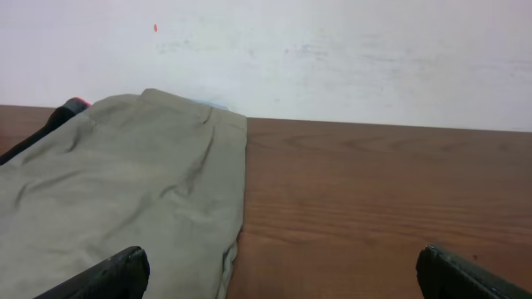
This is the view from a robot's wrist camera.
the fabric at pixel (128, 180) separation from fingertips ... 29.0 cm
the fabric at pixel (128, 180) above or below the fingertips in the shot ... above
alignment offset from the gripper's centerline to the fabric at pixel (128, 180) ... 17.8 cm to the left, then 9.2 cm down
